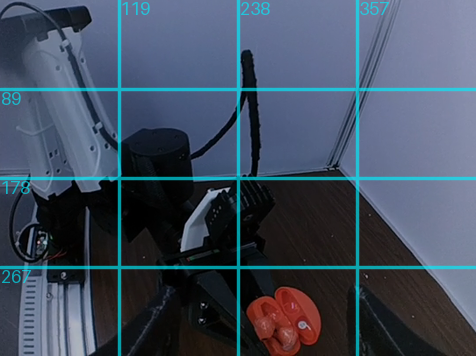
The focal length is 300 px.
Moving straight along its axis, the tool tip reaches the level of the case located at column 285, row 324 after 5cm.
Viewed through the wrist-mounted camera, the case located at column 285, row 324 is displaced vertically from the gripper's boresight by 10cm down.
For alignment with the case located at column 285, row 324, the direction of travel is right.
